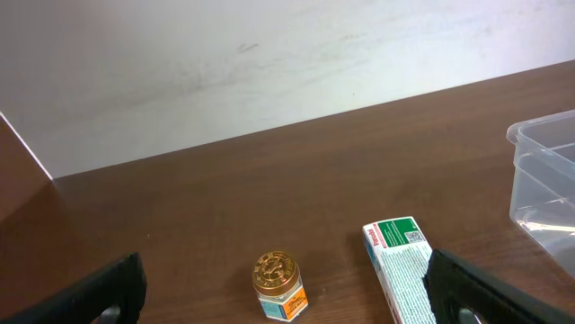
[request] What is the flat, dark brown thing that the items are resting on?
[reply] It is a tabletop with a dark brown surface.
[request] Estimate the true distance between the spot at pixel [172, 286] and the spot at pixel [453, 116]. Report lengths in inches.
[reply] 19.9
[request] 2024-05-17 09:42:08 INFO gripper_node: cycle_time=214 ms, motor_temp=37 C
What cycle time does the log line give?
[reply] 214 ms
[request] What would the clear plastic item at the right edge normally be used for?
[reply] It would normally be used to hold or store things.
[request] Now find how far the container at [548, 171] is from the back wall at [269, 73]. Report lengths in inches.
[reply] 18.4
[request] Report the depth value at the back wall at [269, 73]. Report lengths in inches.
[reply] 23.0
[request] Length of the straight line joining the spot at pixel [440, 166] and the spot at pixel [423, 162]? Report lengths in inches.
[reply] 0.9
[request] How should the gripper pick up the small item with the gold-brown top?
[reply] Close the fingers gently around its sides and lift it straight up, keeping it upright.
